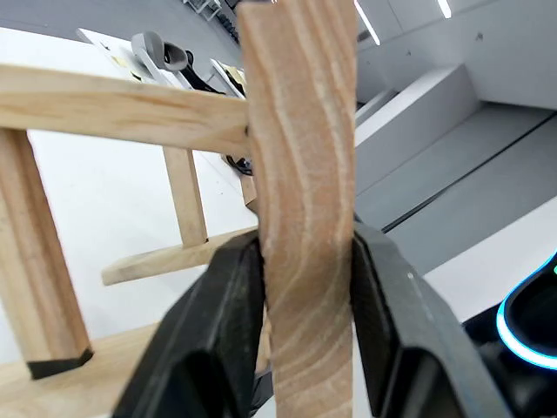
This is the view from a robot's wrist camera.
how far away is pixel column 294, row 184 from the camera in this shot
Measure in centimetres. ~7.5cm
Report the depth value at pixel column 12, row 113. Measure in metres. ~0.087m
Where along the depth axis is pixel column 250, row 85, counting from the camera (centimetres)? ~7.2cm
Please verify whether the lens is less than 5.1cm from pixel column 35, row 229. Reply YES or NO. NO
